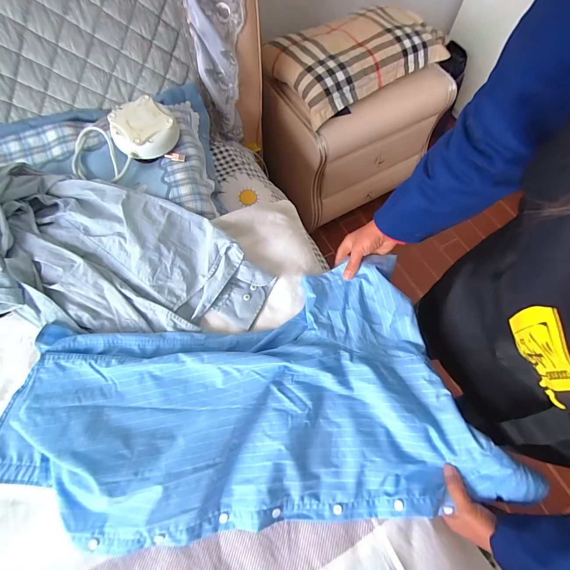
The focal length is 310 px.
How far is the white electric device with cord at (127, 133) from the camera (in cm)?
58.2
